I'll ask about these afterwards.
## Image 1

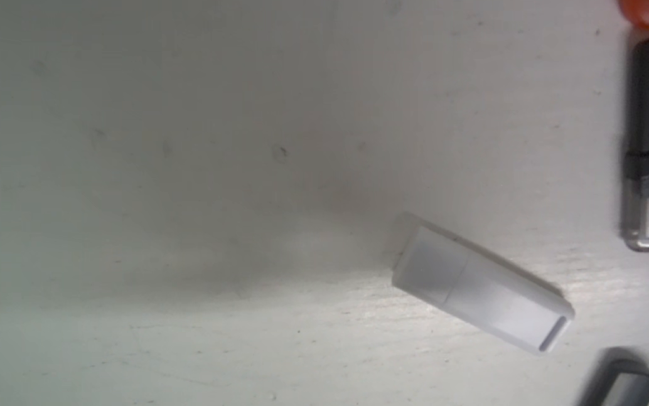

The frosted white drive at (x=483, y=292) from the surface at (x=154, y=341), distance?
Around 105 millimeters, point to point.

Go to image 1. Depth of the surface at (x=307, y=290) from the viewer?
Roughly 133 millimeters from the viewpoint.

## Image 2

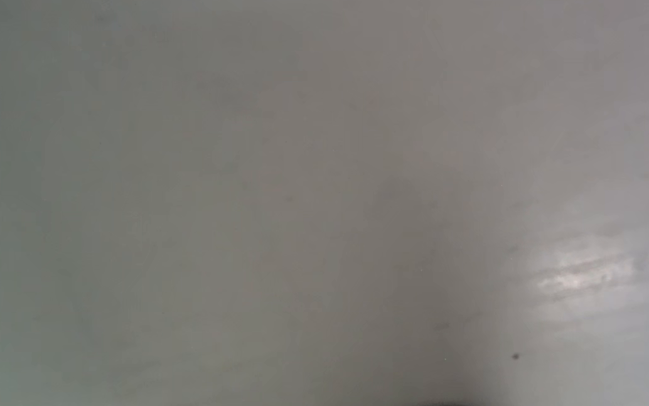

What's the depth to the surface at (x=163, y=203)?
It's about 73 millimeters away.

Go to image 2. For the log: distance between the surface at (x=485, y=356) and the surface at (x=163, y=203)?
I get 59 millimeters.

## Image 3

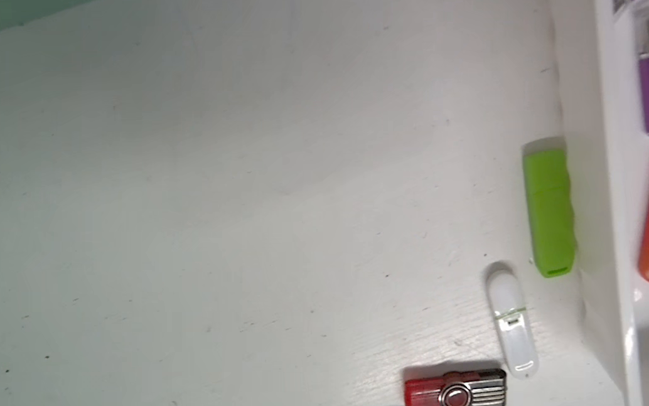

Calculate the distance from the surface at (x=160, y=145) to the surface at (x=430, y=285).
Around 137 millimeters.

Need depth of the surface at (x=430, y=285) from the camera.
Estimated at 205 millimeters.

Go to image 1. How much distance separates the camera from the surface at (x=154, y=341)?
Roughly 146 millimeters from the viewpoint.

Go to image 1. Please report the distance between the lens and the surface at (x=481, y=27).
Approximately 107 millimeters.

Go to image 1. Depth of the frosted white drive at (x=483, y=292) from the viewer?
116 millimeters from the camera.

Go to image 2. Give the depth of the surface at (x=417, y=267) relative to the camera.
I'd estimate 67 millimeters.

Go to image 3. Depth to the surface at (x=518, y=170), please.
Roughly 191 millimeters from the viewpoint.

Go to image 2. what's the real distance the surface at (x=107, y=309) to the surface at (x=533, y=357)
Approximately 76 millimeters.

